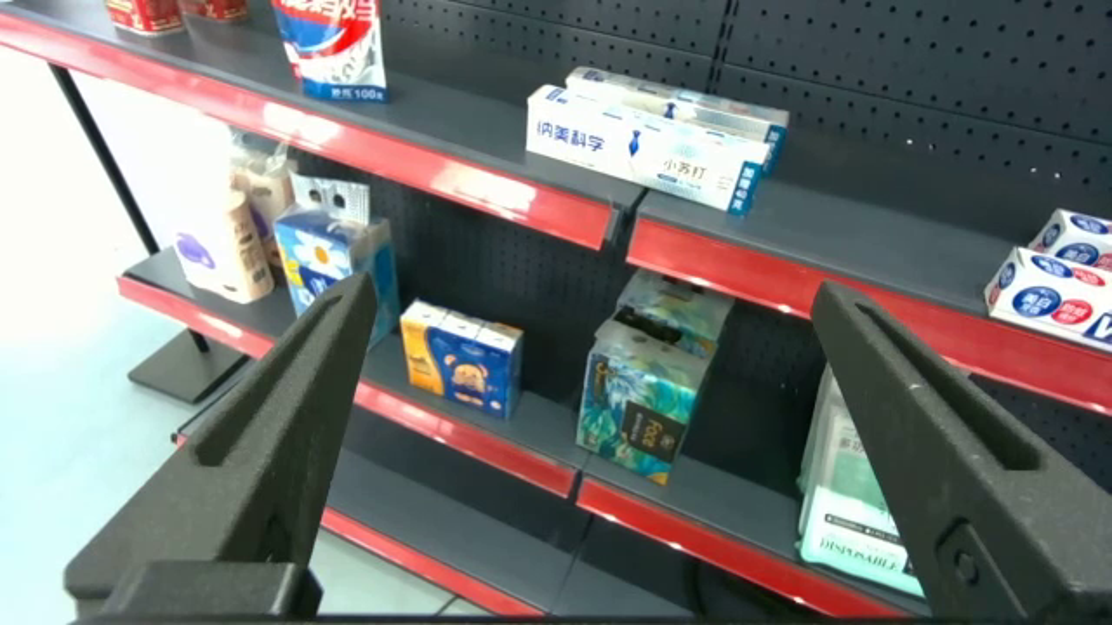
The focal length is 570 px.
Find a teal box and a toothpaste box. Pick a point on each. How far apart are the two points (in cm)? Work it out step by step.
Teal box: pixel (643, 382), depth ~ 65.6 cm
Toothpaste box: pixel (692, 162), depth ~ 49.8 cm
Offset in the image plane ~ 21.1 cm
Depth offset = 65.6 - 49.8 = 15.8 cm
Straight-line distance = sqrt(offset in the image plane**2 + depth offset**2) = sqrt(21.1**2 + 15.8**2) = 26.4 cm
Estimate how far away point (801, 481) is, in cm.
75.6
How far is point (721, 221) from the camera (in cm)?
49.6
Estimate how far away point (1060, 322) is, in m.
0.41
